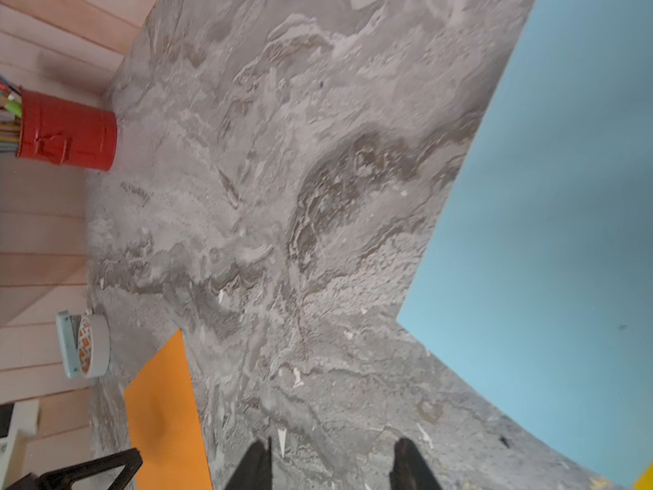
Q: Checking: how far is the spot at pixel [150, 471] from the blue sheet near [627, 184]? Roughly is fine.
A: 543 mm
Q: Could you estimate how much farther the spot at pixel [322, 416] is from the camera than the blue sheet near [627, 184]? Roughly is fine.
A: 113 mm
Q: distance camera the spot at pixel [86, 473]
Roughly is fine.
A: 343 mm
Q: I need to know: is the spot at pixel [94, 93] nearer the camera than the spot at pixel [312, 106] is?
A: no
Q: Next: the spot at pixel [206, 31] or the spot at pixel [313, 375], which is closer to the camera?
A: the spot at pixel [313, 375]
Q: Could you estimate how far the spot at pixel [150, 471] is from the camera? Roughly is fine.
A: 460 mm
